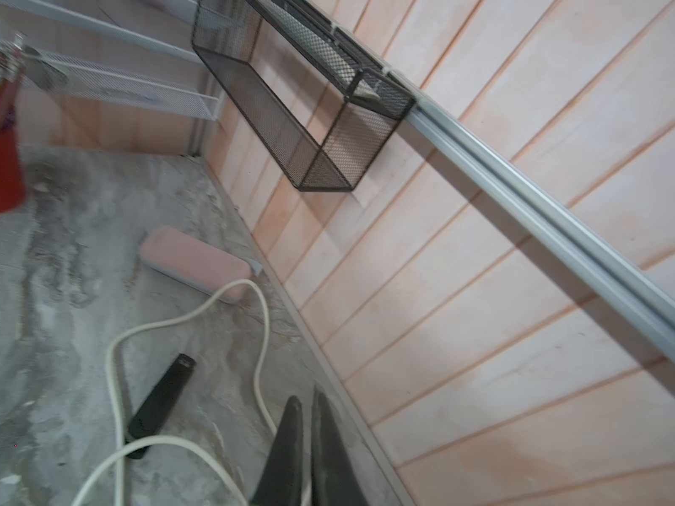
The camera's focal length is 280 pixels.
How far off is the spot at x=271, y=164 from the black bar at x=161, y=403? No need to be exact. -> Roughly 44 cm.
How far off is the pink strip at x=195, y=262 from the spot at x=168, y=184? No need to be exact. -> Roughly 24 cm.
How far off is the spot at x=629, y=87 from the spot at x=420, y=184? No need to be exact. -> Roughly 20 cm.
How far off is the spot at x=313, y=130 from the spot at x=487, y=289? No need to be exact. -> Roughly 36 cm.
